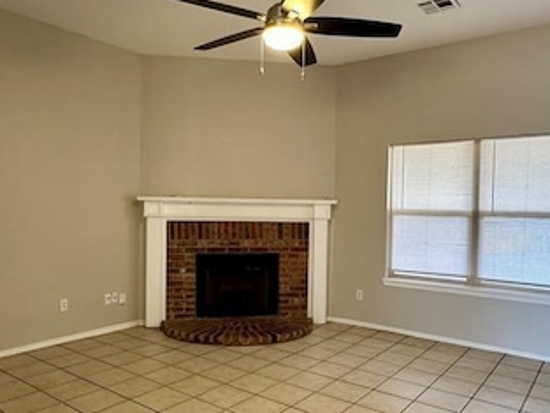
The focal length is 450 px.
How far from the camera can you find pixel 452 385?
3310mm

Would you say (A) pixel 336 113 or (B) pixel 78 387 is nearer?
(B) pixel 78 387

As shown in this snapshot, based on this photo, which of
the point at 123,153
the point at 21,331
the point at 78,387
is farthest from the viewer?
the point at 123,153

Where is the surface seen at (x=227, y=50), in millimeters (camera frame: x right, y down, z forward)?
(-483, -1595, 4679)

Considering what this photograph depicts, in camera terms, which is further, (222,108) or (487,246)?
(222,108)

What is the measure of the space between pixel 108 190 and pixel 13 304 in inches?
54.3

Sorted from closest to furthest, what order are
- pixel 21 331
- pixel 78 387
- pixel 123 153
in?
pixel 78 387
pixel 21 331
pixel 123 153

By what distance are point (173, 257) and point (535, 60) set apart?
12.9 feet

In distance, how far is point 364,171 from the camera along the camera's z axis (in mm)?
4935

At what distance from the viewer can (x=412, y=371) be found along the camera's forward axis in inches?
141

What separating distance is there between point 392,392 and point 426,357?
0.89 metres

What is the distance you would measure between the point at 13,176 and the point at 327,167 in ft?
10.3

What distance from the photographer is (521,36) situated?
3.99 meters

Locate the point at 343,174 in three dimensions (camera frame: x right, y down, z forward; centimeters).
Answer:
(78, -35, 511)

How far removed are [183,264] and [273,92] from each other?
2.14 metres

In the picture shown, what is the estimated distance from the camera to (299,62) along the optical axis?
3101 millimetres

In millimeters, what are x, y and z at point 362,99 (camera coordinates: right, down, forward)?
(962, -1160, 4947)

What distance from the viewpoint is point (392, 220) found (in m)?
4.80

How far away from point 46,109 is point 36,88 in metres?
0.19

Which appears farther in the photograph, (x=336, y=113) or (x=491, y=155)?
(x=336, y=113)

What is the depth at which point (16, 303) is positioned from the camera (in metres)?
3.90

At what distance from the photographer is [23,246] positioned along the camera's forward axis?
13.0ft

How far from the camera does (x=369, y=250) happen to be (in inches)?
192
